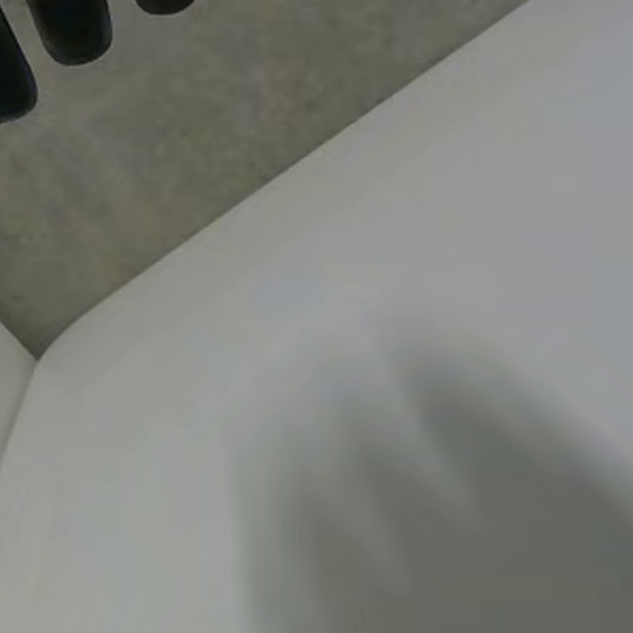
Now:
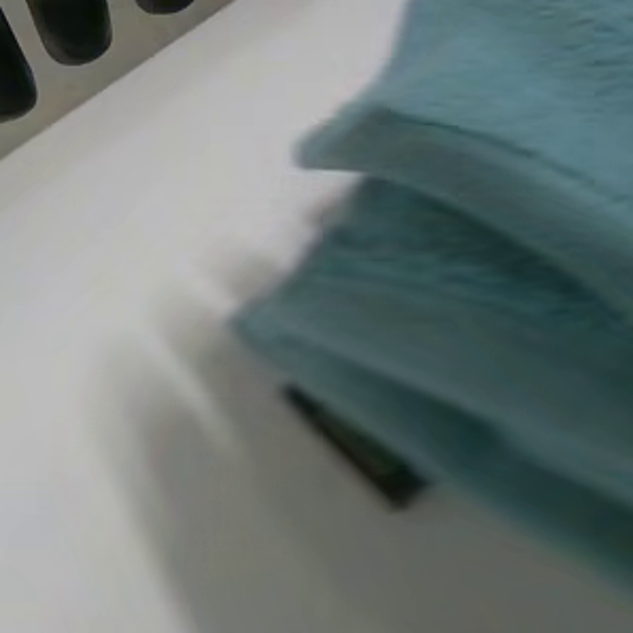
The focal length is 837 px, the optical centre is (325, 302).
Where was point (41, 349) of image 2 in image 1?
out of view
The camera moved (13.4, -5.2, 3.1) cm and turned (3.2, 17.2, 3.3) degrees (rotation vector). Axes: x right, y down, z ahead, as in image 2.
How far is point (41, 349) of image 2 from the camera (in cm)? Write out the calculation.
Match in image 1: out of view, so can't triangulate
Estimated depth ≈ 32.1 cm
